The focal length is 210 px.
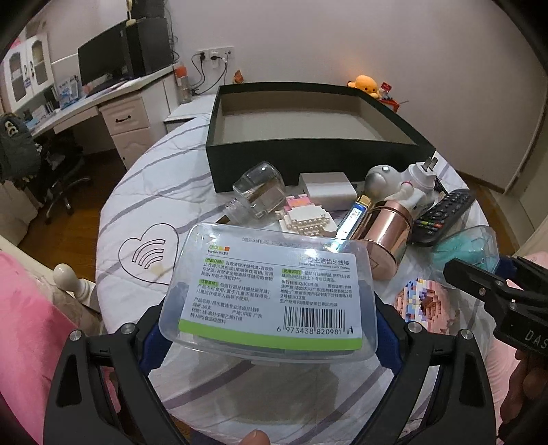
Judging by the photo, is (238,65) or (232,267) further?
(238,65)

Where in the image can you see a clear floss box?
[270, 291]

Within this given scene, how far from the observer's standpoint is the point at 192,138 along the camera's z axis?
0.948 feet

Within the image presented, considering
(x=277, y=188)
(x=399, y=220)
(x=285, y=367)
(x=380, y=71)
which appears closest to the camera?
(x=285, y=367)

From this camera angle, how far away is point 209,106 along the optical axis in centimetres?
108.5

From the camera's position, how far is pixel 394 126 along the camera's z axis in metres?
0.27

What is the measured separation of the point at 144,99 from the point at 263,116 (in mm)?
874

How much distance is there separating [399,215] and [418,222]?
0.04 meters

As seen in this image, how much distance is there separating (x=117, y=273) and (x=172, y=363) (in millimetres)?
95

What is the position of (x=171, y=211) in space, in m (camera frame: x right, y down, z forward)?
(-0.097, -0.014, 0.195)

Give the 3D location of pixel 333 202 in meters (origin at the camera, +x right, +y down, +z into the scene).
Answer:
(0.061, -0.022, 0.194)

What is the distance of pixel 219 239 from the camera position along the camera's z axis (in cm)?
9.2

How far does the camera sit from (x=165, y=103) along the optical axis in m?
0.98

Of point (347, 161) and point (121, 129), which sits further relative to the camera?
point (121, 129)

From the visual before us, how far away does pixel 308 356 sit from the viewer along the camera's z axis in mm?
65

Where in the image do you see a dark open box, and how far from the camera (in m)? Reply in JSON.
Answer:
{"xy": [308, 165], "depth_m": 0.203}

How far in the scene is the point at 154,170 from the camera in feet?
0.78

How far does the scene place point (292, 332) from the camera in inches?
2.76

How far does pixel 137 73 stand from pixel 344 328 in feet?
4.49
